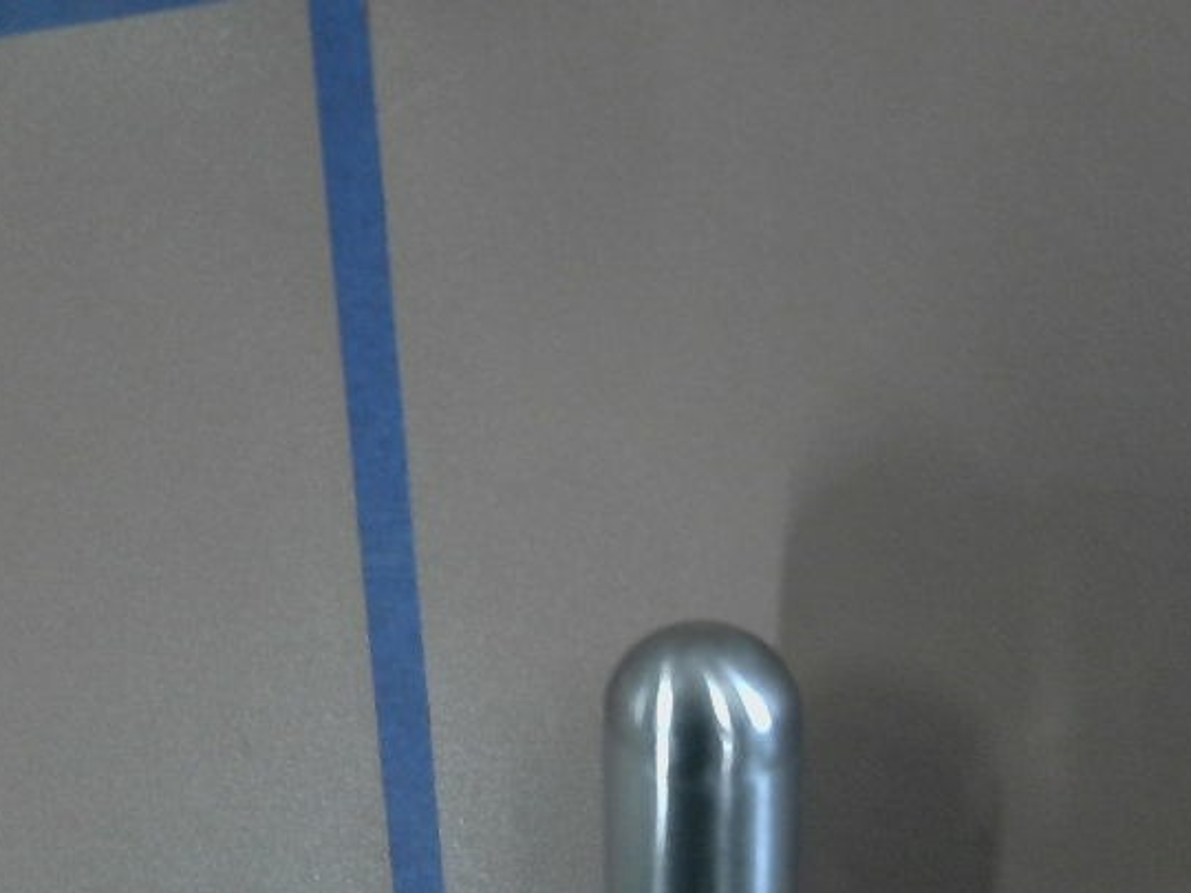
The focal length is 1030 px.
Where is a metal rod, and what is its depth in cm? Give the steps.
Position in the image: (702, 700)
Opposite edges: (607, 840), (792, 840)
Size in the image = 792 - 607 = 185 px
Actual size ≈ 2.3 cm
Depth = focal length * actual size / size in the image = 1030 * 2.3 / 185 = 12.8 cm
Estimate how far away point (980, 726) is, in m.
0.148
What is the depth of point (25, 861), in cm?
20.4
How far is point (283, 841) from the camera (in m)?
0.186
